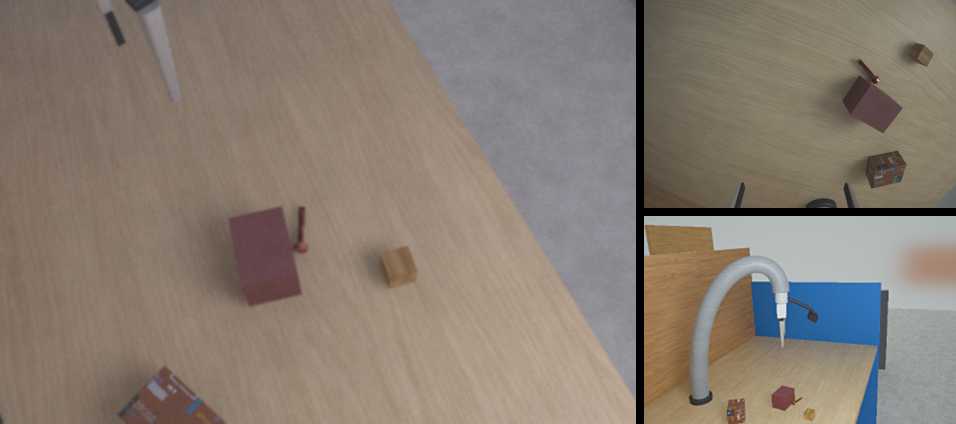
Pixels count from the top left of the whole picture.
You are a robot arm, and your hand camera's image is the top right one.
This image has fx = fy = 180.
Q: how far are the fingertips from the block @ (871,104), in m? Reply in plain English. Around 0.187 m, I'd say.
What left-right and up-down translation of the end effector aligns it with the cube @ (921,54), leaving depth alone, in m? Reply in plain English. 0.216 m to the right and 0.100 m up in the end effector's frame.
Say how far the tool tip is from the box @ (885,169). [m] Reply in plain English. The gap is 0.277 m.
